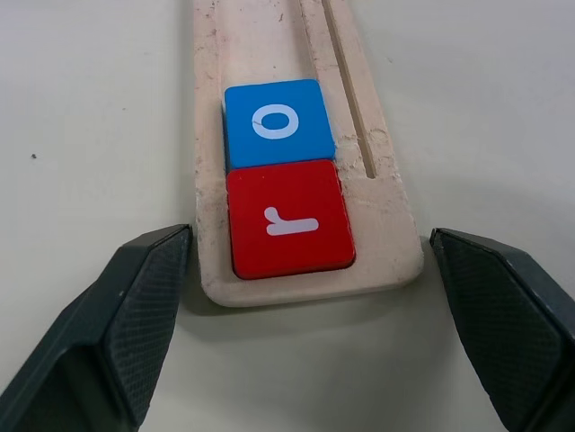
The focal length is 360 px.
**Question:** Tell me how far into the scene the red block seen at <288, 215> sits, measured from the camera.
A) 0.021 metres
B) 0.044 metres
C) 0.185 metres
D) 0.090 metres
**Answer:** D) 0.090 metres

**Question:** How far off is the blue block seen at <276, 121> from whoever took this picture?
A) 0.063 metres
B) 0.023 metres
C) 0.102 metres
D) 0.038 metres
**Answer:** C) 0.102 metres

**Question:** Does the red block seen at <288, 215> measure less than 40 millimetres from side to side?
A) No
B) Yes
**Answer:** B) Yes

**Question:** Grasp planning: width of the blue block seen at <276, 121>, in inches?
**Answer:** 1.1 inches

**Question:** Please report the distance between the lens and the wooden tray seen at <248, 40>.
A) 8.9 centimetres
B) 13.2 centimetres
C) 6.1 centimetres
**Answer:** B) 13.2 centimetres

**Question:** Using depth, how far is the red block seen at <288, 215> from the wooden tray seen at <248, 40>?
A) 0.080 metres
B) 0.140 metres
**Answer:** A) 0.080 metres

